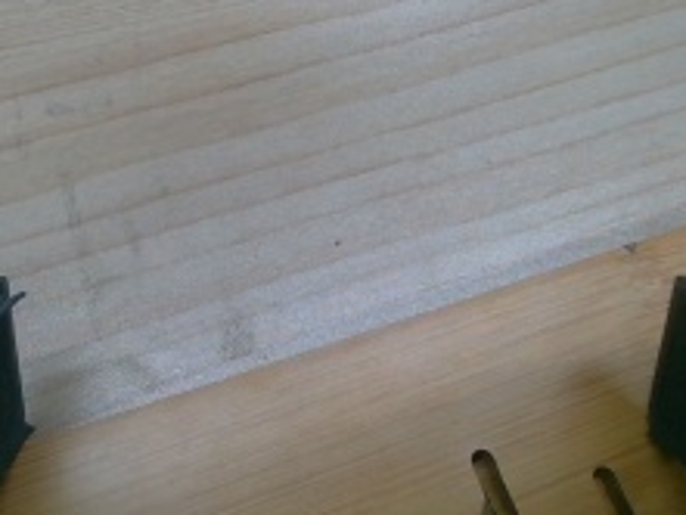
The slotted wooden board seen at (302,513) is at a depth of 9.0cm.
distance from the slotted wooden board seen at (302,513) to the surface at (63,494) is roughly 3.2cm
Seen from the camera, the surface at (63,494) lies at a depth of 8.7cm.
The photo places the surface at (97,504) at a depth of 8.7cm.
